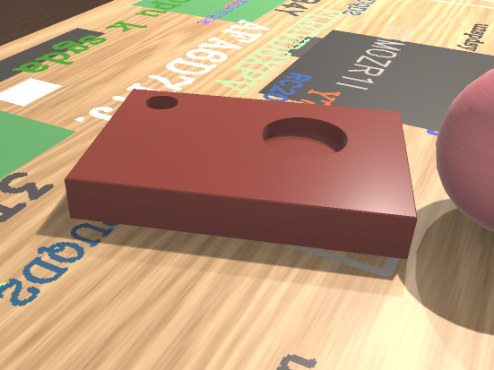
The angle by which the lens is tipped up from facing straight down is 58 deg.
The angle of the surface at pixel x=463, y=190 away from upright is 15 deg.
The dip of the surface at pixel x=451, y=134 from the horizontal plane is 76 deg.
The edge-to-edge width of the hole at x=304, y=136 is 3.8 cm.
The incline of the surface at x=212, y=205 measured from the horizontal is 90 deg.
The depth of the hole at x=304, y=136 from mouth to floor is 0.8 cm.
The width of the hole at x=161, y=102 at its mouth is 1.6 cm.
